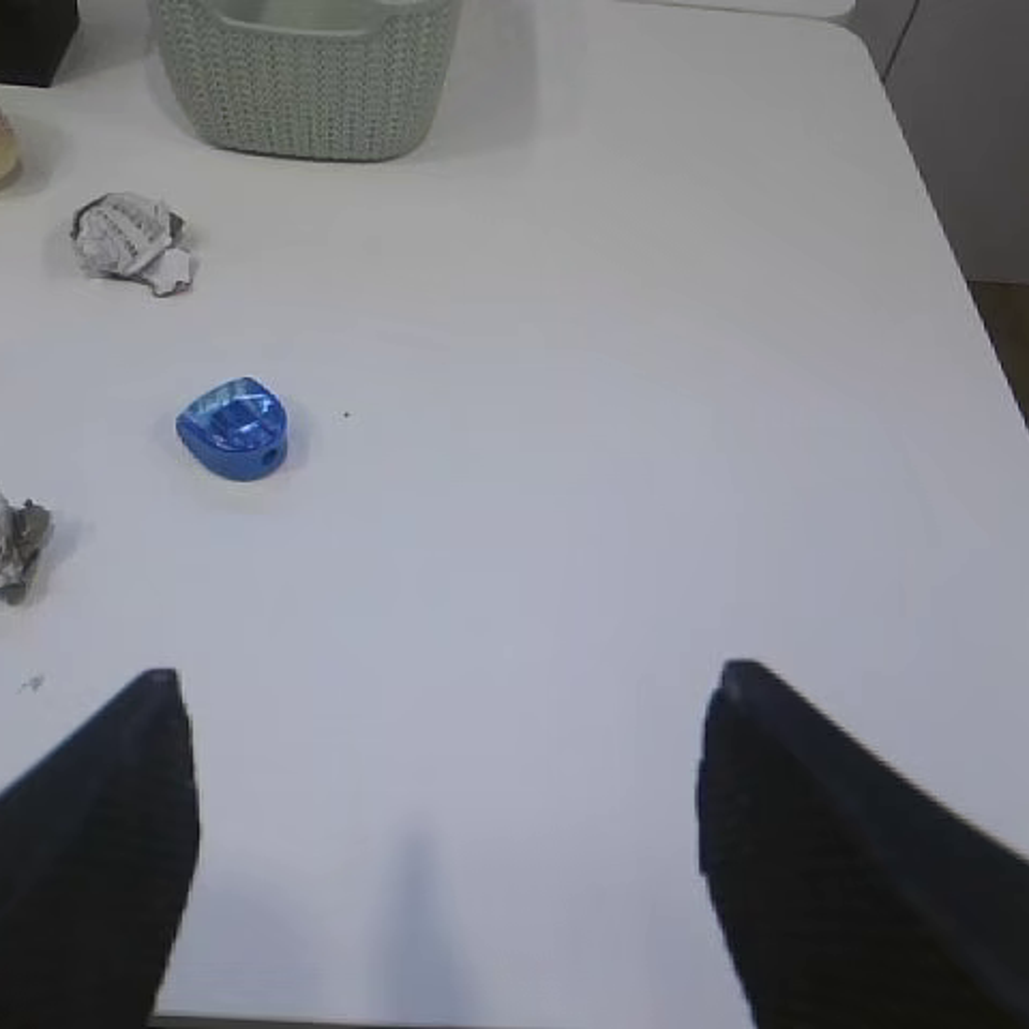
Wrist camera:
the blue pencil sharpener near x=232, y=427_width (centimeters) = 4.1
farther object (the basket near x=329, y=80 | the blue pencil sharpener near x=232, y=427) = basket
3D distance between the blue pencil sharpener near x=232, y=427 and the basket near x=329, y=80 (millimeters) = 189
